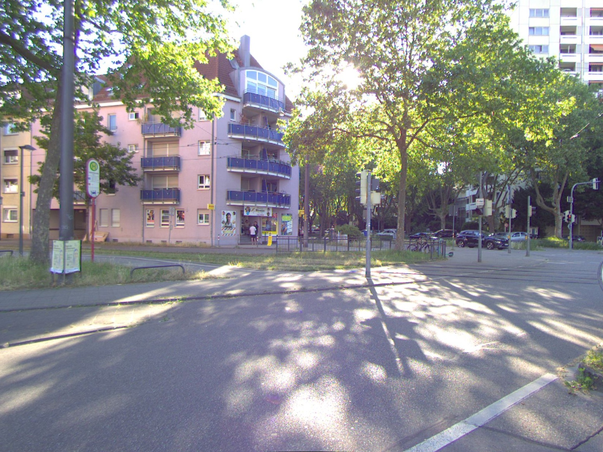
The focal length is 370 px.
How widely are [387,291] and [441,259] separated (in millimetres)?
10326

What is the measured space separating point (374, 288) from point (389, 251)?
442 inches

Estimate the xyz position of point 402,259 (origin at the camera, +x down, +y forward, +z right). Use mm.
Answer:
(1537, 17696, 4863)

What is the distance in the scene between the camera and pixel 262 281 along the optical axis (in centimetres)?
1044

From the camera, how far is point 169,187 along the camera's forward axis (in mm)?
31450

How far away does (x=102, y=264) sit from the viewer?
506 inches

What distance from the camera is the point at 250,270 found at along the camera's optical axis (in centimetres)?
1323

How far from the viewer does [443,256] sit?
19862 millimetres

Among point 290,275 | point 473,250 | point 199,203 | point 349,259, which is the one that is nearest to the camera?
point 290,275

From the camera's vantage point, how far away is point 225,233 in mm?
31642

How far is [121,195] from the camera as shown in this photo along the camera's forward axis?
110ft

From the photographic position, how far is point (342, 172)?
3956 cm

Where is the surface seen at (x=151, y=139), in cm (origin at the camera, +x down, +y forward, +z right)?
(-736, 3326, -1323)

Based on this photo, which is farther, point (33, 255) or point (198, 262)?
point (198, 262)

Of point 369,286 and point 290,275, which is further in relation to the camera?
point 290,275

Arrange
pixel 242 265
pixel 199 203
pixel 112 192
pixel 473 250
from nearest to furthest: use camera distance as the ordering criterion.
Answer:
pixel 242 265 < pixel 473 250 < pixel 199 203 < pixel 112 192

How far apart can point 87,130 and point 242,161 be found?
12.1 metres

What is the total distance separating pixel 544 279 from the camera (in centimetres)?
1151

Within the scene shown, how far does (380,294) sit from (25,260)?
11.2 m

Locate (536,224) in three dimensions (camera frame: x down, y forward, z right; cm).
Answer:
(-22, 5169, 3343)

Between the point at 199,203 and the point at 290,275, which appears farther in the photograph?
the point at 199,203

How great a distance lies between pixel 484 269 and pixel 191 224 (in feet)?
78.0

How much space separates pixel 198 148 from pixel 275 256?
16945 mm
